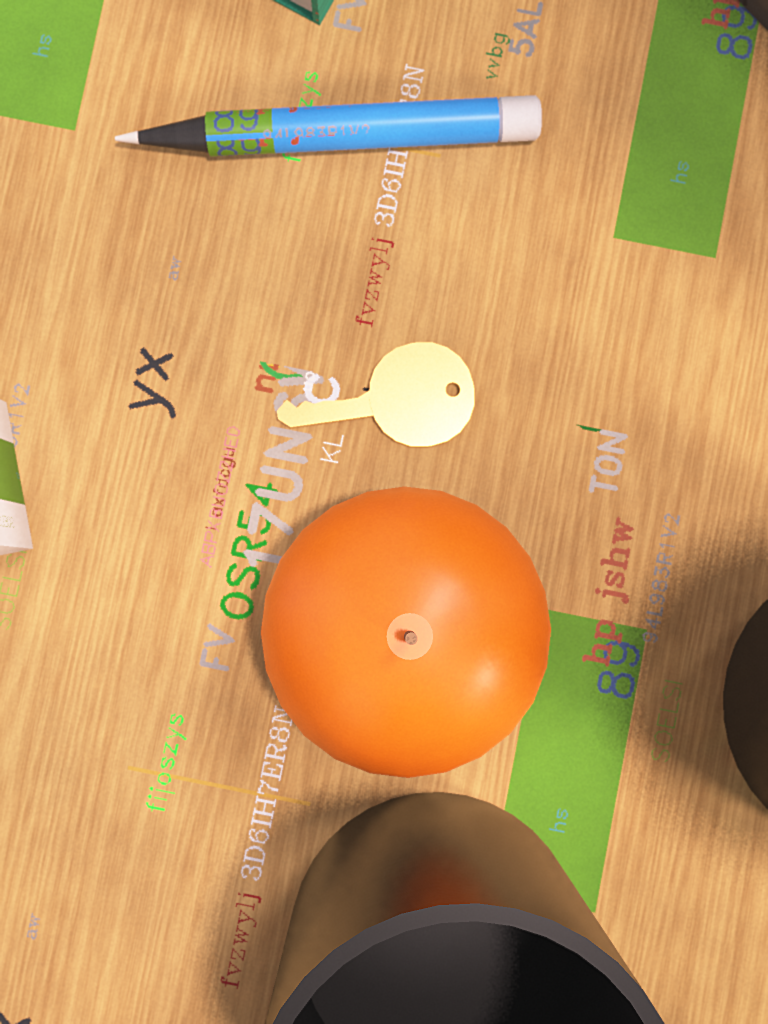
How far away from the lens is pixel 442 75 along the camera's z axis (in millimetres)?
309

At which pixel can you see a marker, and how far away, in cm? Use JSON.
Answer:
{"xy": [350, 126], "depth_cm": 29.7}

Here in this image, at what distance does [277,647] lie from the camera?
0.25 m

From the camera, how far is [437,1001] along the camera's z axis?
290mm

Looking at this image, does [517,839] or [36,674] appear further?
[36,674]

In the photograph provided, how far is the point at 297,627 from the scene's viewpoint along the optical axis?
246 mm

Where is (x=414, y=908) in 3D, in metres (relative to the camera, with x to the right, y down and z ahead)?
(0.005, 0.068, 0.195)

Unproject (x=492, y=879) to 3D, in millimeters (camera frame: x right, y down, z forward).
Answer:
(20, 68, 211)

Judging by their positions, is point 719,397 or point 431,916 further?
point 719,397

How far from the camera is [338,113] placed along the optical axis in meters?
0.30

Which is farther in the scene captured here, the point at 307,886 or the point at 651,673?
the point at 651,673

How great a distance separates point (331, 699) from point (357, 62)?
175 mm

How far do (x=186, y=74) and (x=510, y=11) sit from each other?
0.295 ft

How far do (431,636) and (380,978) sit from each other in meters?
0.11

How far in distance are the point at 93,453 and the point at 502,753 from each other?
0.439ft

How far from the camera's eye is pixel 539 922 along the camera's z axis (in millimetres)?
193

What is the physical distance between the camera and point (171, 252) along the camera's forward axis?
1.002 feet

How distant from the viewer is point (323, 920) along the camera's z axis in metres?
0.22
